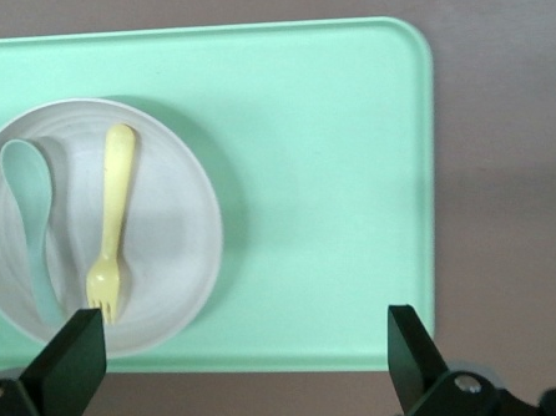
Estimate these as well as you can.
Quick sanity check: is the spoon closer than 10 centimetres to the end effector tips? no
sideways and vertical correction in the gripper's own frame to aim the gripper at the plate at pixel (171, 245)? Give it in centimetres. left by 7.0 centimetres, then down by 4.7 centimetres
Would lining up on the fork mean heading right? no
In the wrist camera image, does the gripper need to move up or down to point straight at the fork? up
